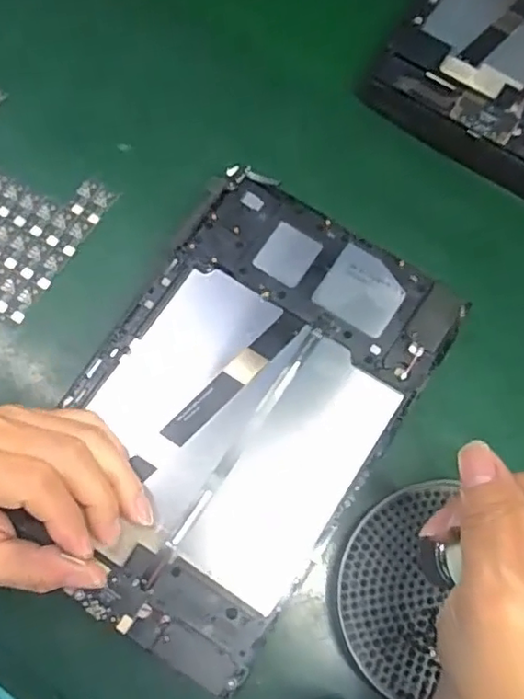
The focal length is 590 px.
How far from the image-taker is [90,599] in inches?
10.34

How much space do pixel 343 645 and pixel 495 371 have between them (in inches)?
6.84

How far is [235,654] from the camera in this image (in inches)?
10.15

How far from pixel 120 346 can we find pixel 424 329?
160mm

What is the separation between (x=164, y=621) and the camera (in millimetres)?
261

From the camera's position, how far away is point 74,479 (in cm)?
23.7

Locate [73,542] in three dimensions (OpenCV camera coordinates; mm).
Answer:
(-78, 81, 231)

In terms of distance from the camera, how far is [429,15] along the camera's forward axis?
0.408 metres

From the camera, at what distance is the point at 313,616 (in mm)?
285

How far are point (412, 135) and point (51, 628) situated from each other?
358 mm

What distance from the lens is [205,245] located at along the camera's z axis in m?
0.333

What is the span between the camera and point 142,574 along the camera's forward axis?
26.8 cm

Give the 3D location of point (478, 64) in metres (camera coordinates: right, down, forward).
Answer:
(0.129, -0.165, 0.399)

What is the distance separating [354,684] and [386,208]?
0.885 ft

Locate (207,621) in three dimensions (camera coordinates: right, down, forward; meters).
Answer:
(-0.026, 0.130, 0.262)

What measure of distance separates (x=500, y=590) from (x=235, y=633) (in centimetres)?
13.1

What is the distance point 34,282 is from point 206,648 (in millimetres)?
225

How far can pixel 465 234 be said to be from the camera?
37.9cm
